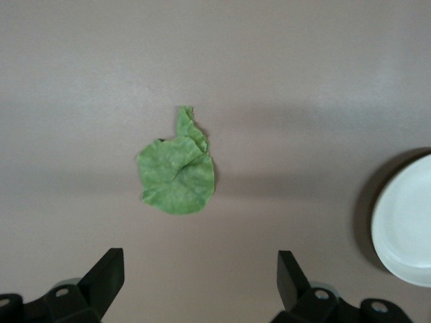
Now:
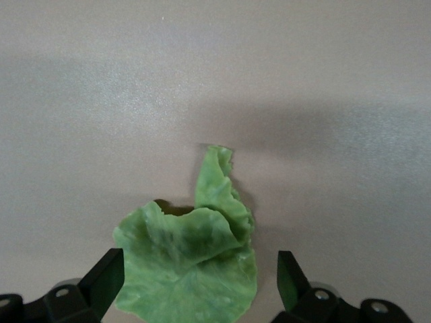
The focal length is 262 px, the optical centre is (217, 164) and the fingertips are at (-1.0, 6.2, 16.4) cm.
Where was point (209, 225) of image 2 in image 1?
[185, 144]
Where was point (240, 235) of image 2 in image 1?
[202, 149]
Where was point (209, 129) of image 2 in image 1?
[179, 98]
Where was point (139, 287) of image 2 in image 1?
[154, 188]
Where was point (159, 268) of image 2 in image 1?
[163, 174]
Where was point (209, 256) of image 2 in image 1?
[187, 162]
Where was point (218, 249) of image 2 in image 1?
[192, 157]
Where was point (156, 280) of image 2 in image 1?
[162, 181]
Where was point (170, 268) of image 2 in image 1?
[169, 172]
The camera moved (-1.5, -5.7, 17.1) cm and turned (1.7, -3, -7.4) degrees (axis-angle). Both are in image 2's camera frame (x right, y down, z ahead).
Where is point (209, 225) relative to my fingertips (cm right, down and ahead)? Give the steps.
Match in image 1: (185, 144)
Lens distortion: small
Corrected for the turn = (185, 144) rotated by (-1.7, 3, 7.4) degrees = (201, 149)
Disparity in y = 149 - 225 = -76 px
Pixels from centre = 149 - 164 = -15 px
Depth = (focal length * move down - pixels from centre * move ahead) / disparity = (262 * (-5.7) - (-15) * 17.1) / (-76) = (-1493.4 - (-256.5)) / (-76) = -1236.9 / (-76) = 16.3 cm
Right of the camera = (x - centre x) * depth / focal length = (209 - 217) * 16.3 / 262 = -0.5 cm
Down from the camera = (y - centre y) * depth / focal length = (225 - 164) * 16.3 / 262 = 3.8 cm
Offset = (right, down, depth) - fingertips = (-0.5, 3.8, 16.3) - (-1.0, 6.2, 16.4) = (0.5, -2.4, -0.1) cm
Would closing now pinch that exact spot? no
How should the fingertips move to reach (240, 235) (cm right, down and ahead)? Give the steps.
Match in image 1: (202, 149)
Lens distortion: small
Corrected for the turn = (202, 149) rotated by (-1.7, 3, 7.4) degrees = (217, 156)
Disparity in y = 156 - 235 = -79 px
Pixels from centre = 156 - 164 = -8 px
Depth = (focal length * move down - pixels from centre * move ahead) / disparity = (262 * (-5.7) - (-8) * 17.1) / (-79) = (-1493.4 - (-136.8)) / (-79) = -1356.6 / (-79) = 17.2 cm
Right of the camera = (x - centre x) * depth / focal length = (240 - 217) * 17.2 / 262 = 1.5 cm
Down from the camera = (y - centre y) * depth / focal length = (235 - 164) * 17.2 / 262 = 4.7 cm
Offset = (right, down, depth) - fingertips = (1.5, 4.7, 17.2) - (-1.0, 6.2, 16.4) = (2.5, -1.5, 0.8) cm
Would closing now pinch that exact spot? maybe
